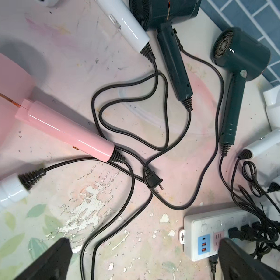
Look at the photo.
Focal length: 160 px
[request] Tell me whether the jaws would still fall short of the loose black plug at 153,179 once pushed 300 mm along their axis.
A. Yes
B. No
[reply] B
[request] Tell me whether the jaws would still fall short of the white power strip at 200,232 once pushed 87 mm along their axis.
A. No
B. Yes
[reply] B
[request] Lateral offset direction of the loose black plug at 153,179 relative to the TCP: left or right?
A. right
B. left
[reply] A
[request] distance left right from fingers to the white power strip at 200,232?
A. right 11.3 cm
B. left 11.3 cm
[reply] A
